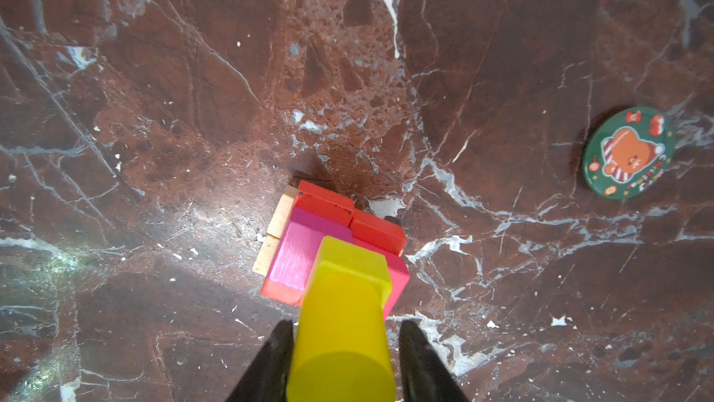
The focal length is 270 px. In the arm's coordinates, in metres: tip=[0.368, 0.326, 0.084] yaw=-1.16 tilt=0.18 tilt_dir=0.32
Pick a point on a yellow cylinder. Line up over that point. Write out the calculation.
Yellow cylinder: pixel (341, 380)
Where the gripper would land: (339, 333)
Error right in the image ≈ 0.000 m
Error up in the image ≈ 0.008 m (measured in the arm's xy plane; from this camera angle, the point appears below the landing spot)
Image right, in the arm's axes = (cos(yaw), sin(yaw)) = (cos(-1.16), sin(-1.16)) = (0.399, -0.917)
Image up, in the arm's axes = (-sin(yaw), cos(yaw)) = (0.917, 0.399)
Move = error right × image right + error up × image up = 0.000 × (0.399, -0.917) + 0.008 × (0.917, 0.399) = (0.007, 0.003) m
New position = tip + move = (0.368, 0.326) + (0.007, 0.003) = (0.375, 0.329) m
Length of the move = √(0.007² + 0.003²) = 0.008 m
Lined up before the move (within 0.02 m)? 0.008 < 0.02, so yes
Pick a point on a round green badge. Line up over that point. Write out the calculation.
Round green badge: pixel (631, 146)
Where the gripper would land: (339, 333)
Error right in the image ≈ 0.162 m
Error up in the image ≈ 0.052 m
Image right, in the arm's axes = (cos(yaw), sin(yaw)) = (cos(-1.16), sin(-1.16)) = (0.399, -0.917)
Image up, in the arm's axes = (-sin(yaw), cos(yaw)) = (0.917, 0.399)
Move = error right × image right + error up × image up = 0.162 × (0.399, -0.917) + 0.052 × (0.917, 0.399) = (0.112, -0.128) m
New position = tip + move = (0.368, 0.326) + (0.112, -0.128) = (0.480, 0.198) m
Length of the move = √(0.112² + (-0.128)²) = 0.170 m
Lined up before the move (within 0.02 m)? 0.170 ≥ 0.02, so no
